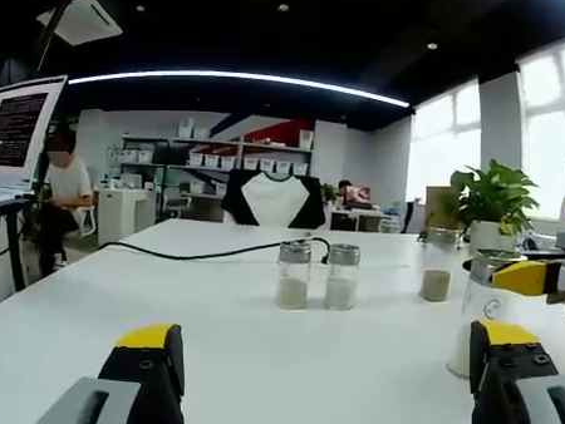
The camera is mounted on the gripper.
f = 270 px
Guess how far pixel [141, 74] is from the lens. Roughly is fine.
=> Roughly 11 feet.
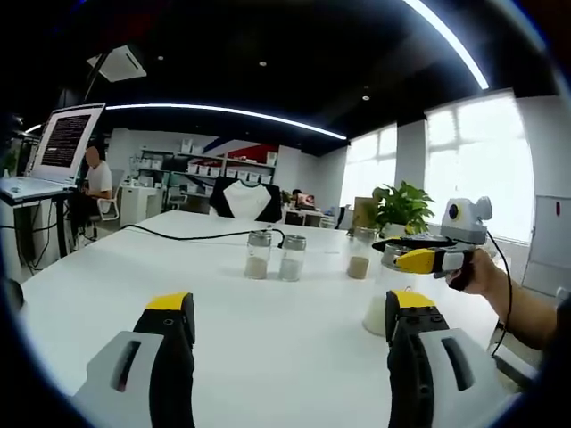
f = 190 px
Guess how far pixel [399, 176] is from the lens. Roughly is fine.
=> Roughly 9 feet.
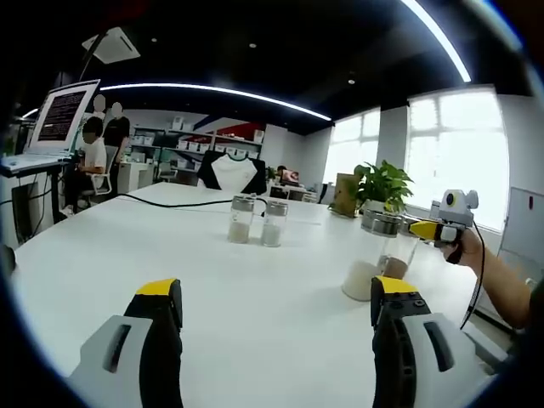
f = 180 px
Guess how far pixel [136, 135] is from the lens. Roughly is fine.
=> Roughly 12 feet.
